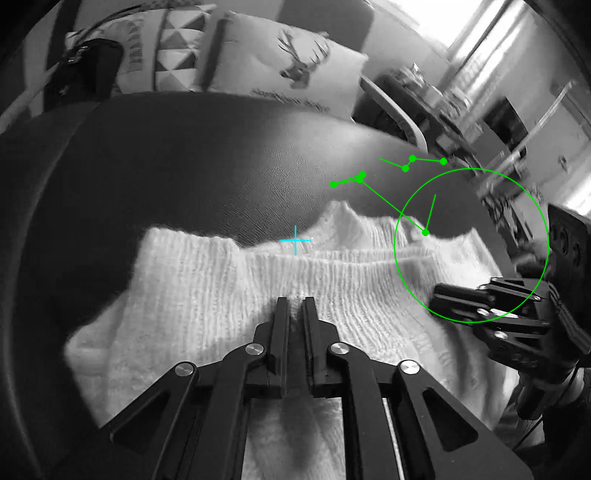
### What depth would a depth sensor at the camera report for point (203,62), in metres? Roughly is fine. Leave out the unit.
0.48

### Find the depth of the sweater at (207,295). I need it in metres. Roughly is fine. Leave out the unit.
0.12

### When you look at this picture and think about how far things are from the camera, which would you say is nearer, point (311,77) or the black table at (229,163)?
black table at (229,163)

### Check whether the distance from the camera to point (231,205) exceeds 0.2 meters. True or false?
False

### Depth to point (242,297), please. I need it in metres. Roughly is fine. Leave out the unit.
0.12

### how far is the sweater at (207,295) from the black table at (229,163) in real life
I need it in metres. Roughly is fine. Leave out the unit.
0.12

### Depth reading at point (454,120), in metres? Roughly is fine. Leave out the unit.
0.94

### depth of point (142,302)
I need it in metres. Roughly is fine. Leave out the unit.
0.10

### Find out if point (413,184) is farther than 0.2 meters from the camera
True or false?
True

